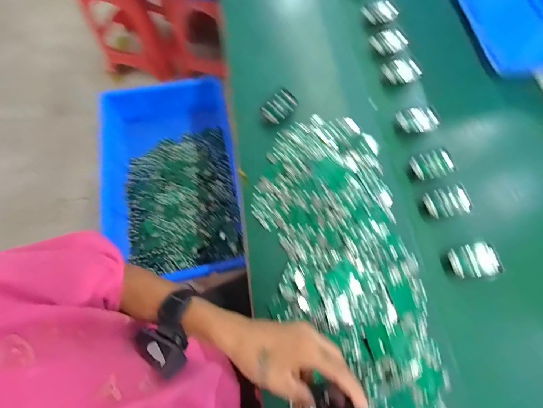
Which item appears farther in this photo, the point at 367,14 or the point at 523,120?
the point at 523,120

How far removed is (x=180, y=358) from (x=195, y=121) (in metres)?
0.837

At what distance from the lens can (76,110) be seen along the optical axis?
137.6cm

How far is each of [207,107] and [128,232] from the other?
1.610ft

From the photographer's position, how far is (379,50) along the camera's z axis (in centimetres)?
61.0

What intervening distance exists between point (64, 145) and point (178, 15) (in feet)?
2.908

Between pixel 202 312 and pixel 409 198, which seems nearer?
pixel 202 312

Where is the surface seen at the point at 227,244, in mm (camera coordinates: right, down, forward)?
(-136, 124, 839)

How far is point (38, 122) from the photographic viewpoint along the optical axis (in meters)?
1.339

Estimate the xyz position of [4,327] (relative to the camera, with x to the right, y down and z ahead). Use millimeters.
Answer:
(-192, 89, 196)

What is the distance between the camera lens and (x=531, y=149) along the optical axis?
0.793 metres

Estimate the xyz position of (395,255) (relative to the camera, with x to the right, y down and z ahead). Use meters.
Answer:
(0.202, 0.083, 0.441)

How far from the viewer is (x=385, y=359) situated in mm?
390

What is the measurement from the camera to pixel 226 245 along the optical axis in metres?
0.841

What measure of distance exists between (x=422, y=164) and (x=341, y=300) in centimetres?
29.7

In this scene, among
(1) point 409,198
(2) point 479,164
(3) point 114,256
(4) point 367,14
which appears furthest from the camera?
(2) point 479,164

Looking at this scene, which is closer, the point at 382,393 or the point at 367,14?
the point at 382,393

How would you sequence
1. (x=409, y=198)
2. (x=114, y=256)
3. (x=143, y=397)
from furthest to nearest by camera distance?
(x=409, y=198) → (x=114, y=256) → (x=143, y=397)

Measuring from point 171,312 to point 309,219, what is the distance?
0.256m

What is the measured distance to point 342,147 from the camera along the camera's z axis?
1.716ft

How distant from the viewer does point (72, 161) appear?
1428 millimetres

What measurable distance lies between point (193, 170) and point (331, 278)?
2.015 ft

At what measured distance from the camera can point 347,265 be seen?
1.451ft
